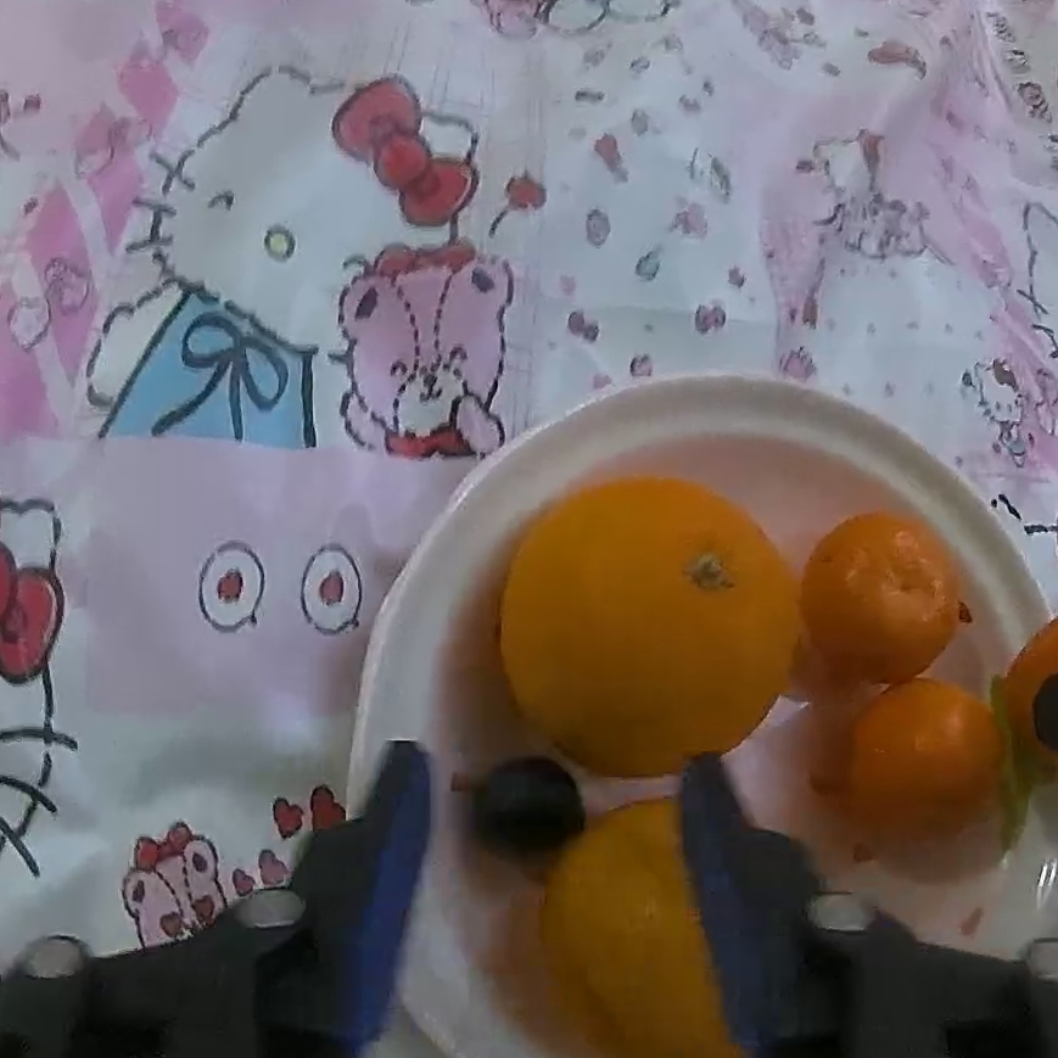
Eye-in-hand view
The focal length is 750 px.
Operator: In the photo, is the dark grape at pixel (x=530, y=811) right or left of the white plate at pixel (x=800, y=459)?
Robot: Left.
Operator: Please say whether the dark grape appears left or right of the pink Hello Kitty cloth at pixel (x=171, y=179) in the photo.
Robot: Right.
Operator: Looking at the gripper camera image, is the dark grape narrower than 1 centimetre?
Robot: No.
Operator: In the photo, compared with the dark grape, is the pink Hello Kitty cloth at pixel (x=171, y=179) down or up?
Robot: Up.
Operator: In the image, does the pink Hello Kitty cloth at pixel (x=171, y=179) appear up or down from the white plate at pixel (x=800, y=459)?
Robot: Up.
